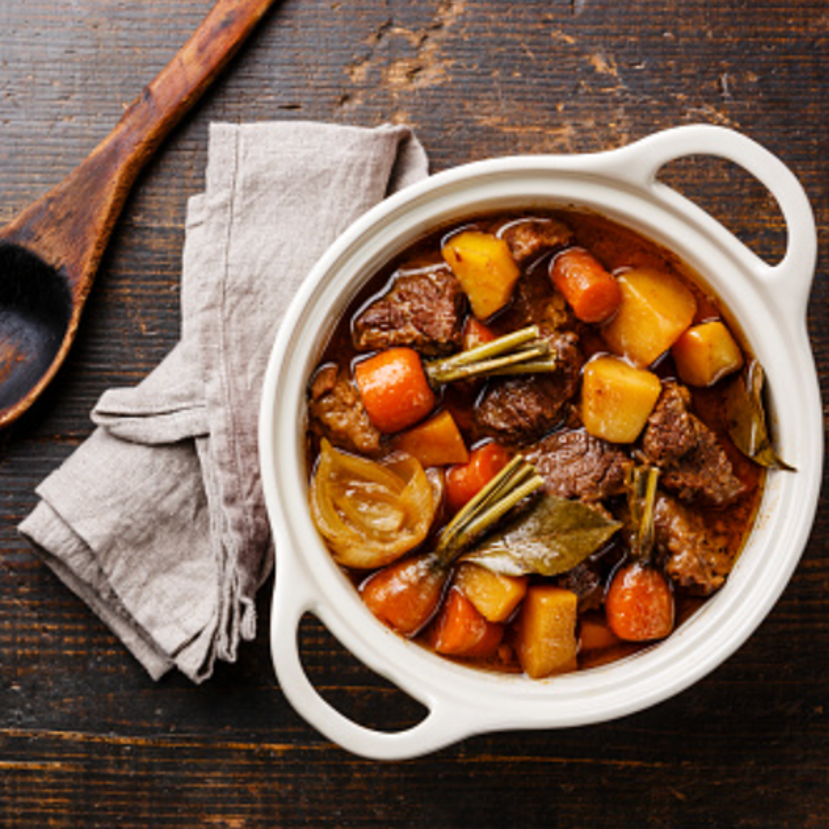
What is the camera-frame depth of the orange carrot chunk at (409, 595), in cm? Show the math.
Opposite edges: (437, 560), (378, 619)
Physical size across the view: about 3.6 cm
Apparent size = sqrt((437 - 378)^2 + (619 - 560)^2) = 83 px
Focal length: about 2030 px
Distance from the camera = focal length * physical size / apparent size = 2030 * 3.6 / 83 = 88.0 cm
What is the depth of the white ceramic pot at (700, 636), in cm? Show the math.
Opposite edges: (542, 156), (542, 729)
Physical size across the view: about 23.8 cm
Apparent size = 729 - 156 = 573 px
Distance from the camera = focal length * physical size / apparent size = 2030 * 23.8 / 573 = 84.3 cm
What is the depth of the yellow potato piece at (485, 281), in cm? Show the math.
Opposite edges: (457, 232), (499, 311)
Physical size across the view: about 3.7 cm
Apparent size = sqrt((499 - 457)^2 + (311 - 232)^2) = 89 px
Distance from the camera = focal length * physical size / apparent size = 2030 * 3.7 / 89 = 84.4 cm
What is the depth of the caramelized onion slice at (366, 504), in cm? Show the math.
Opposite edges: (309, 502), (439, 502)
Physical size across the view: about 5.5 cm
Apparent size = 439 - 309 = 130 px
Distance from the camera = focal length * physical size / apparent size = 2030 * 5.5 / 130 = 85.9 cm
